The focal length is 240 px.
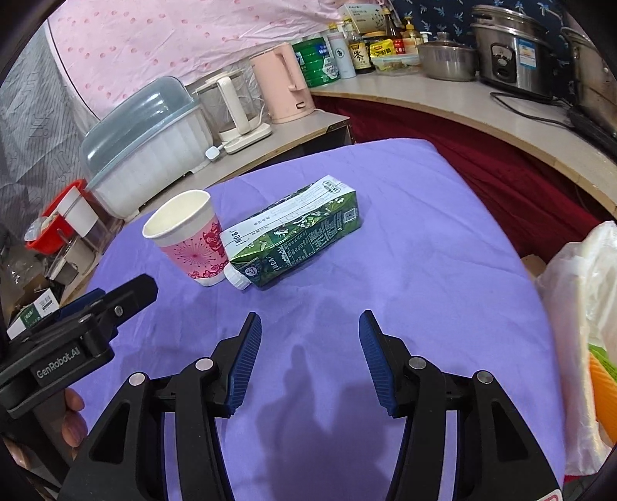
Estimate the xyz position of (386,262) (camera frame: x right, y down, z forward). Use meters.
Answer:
(0.064, 0.003, 0.193)

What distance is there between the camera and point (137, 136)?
43.5cm

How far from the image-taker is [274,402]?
0.144 metres

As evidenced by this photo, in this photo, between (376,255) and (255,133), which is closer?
(376,255)

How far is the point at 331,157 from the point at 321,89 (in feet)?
1.582

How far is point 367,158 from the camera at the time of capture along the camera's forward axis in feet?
0.998

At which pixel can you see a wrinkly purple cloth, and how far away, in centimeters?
[443, 269], 17.2 centimeters

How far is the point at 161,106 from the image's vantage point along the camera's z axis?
0.445 m

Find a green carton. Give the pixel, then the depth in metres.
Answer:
[297, 231], 0.189 metres

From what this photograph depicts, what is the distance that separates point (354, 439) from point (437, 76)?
78.1cm

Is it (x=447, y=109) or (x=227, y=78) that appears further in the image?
(x=227, y=78)

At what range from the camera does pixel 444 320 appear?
0.483 ft

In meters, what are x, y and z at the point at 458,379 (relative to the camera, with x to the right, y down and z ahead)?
(0.056, 0.045, 0.069)

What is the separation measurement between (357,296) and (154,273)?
0.868 feet

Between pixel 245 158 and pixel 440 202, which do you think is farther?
pixel 245 158

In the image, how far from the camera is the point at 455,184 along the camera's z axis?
22.9 cm

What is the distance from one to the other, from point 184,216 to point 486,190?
1.709 feet

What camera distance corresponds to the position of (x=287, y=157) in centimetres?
52.6

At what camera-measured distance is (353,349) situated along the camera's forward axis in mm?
155
